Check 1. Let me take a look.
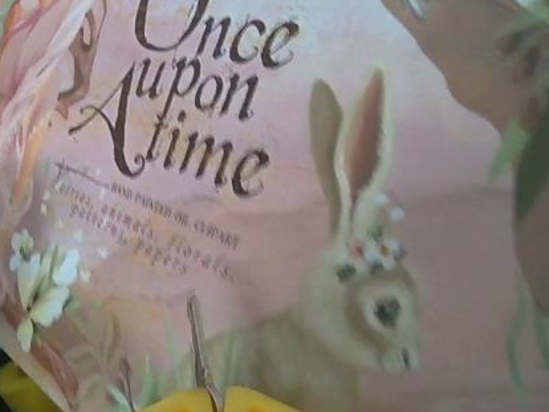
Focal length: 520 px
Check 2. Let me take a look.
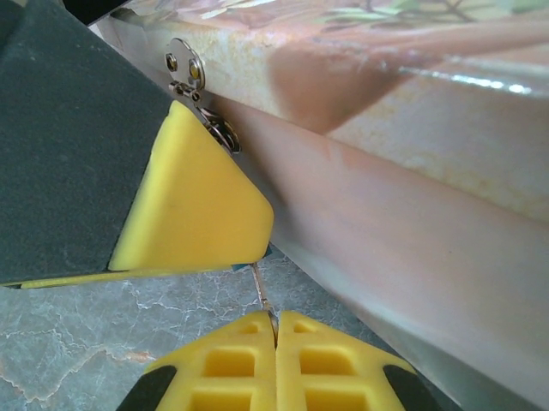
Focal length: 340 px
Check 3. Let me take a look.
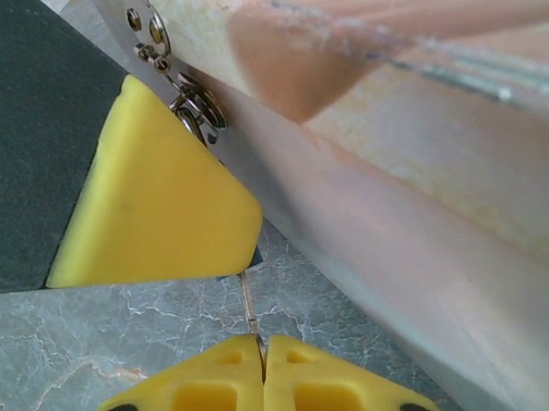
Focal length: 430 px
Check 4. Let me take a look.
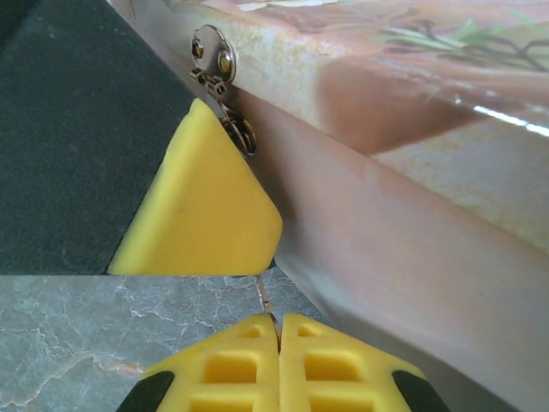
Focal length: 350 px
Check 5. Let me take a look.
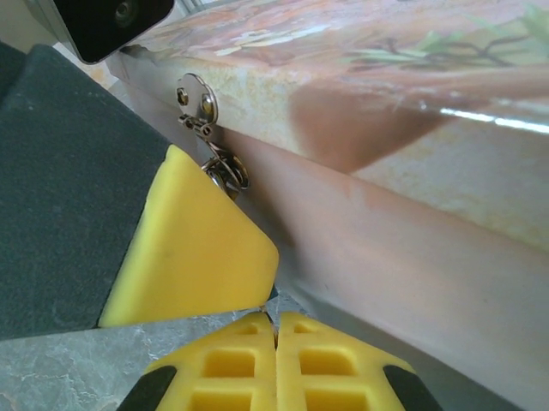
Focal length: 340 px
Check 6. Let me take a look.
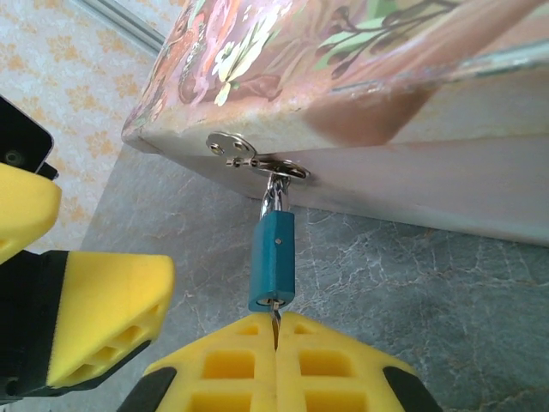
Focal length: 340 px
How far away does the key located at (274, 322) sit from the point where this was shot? Around 8.4 cm.
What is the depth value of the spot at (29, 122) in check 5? Around 6.0 cm.
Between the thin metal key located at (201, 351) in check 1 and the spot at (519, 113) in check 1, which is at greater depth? The thin metal key located at (201, 351) in check 1.
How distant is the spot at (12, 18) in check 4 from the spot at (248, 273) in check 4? Around 6.5 cm.
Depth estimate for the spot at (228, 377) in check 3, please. Around 7.3 cm.
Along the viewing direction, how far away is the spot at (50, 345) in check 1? Around 13.6 cm.
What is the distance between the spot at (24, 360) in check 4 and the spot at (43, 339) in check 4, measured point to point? Around 1.5 cm.
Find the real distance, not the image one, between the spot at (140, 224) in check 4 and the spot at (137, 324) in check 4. Around 16.8 cm.
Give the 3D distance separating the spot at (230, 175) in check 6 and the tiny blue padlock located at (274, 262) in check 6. Around 9.0 cm.
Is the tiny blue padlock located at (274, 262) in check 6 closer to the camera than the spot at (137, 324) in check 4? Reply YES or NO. YES.
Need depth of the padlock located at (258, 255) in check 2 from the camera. Around 8.9 cm.
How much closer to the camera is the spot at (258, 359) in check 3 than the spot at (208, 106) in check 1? 4.1 cm.
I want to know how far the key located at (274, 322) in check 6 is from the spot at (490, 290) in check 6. Around 7.0 cm.
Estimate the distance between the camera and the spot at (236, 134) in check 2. Around 9.6 cm.
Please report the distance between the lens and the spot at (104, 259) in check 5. Around 6.0 cm.
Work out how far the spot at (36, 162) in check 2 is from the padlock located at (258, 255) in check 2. Around 5.2 cm.
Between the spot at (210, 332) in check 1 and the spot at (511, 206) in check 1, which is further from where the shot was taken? The spot at (210, 332) in check 1.
